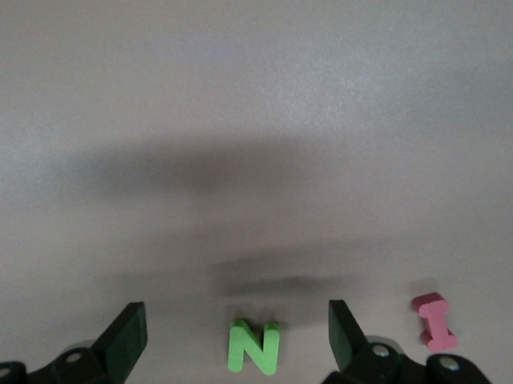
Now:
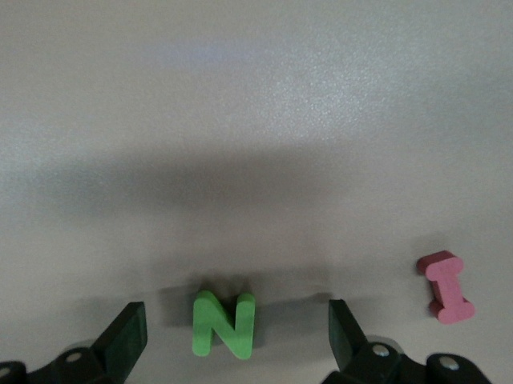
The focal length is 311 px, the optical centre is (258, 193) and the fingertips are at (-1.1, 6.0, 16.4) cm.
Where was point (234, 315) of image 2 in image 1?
[263, 339]
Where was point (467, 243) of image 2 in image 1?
[453, 287]
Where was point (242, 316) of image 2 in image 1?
[269, 340]
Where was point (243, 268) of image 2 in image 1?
[269, 301]
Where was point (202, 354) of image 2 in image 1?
[235, 369]
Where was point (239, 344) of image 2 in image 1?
[266, 362]
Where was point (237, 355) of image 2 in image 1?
[264, 371]
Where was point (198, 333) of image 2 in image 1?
[232, 353]
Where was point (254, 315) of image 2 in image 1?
[279, 340]
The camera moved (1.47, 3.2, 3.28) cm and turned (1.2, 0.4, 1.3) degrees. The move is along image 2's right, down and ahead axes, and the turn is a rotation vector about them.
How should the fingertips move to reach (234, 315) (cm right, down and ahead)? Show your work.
In image 1: (263, 339)
Lens distortion: small
Corrected for the turn = (263, 339) rotated by (-1.2, -0.4, -1.3) degrees = (264, 347)
Disparity in y = 347 - 315 = 32 px
Pixels from centre = 347 - 193 = 154 px
Depth = (focal length * move down - pixels from centre * move ahead) / disparity = (311 * 3.2 - 154 * 3.28) / 32 = (995.2 - 505.12) / 32 = 490.08 / 32 = 15.3 cm
Right of the camera = (x - centre x) * depth / focal length = (234 - 258) * 15.3 / 311 = -1.2 cm
Down from the camera = (y - centre y) * depth / focal length = (315 - 193) * 15.3 / 311 = 6.0 cm
From the fingertips = (right, down, depth) - fingertips = (-1.2, 6.0, 15.3) - (-1.1, 6.0, 16.4) = (-0.1, 0.0, -1.1) cm
Would closing now pinch that exact spot? yes
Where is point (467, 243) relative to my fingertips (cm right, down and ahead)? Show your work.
In image 1: (453, 287)
Lens distortion: small
Corrected for the turn = (453, 287) rotated by (-1.2, -0.4, -1.3) degrees = (453, 289)
Disparity in y = 289 - 243 = 46 px
Pixels from centre = 289 - 193 = 96 px
Depth = (focal length * move down - pixels from centre * move ahead) / disparity = (311 * 3.2 - 96 * 3.28) / 46 = (995.2 - 314.88) / 46 = 680.32 / 46 = 14.8 cm
Right of the camera ≈ 10.1 cm
Down from the camera ≈ 2.4 cm
From the fingertips = (right, down, depth) - fingertips = (10.1, 2.4, 14.8) - (-1.1, 6.0, 16.4) = (11.2, -3.6, -1.6) cm
Would closing now pinch that exact spot? no
